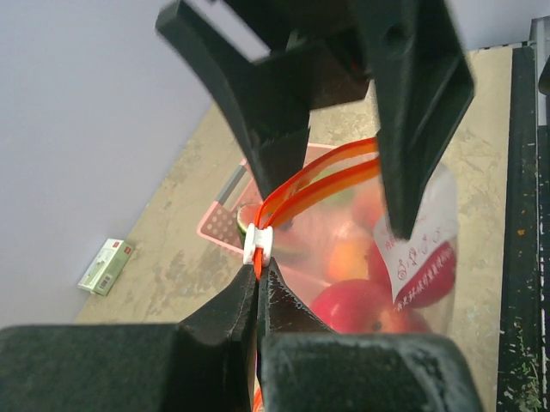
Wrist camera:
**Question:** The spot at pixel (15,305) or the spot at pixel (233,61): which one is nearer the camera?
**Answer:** the spot at pixel (233,61)

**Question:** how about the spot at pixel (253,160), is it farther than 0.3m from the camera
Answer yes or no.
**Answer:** no

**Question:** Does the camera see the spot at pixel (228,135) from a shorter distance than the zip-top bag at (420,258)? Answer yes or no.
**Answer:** no

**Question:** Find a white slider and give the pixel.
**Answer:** (259,243)

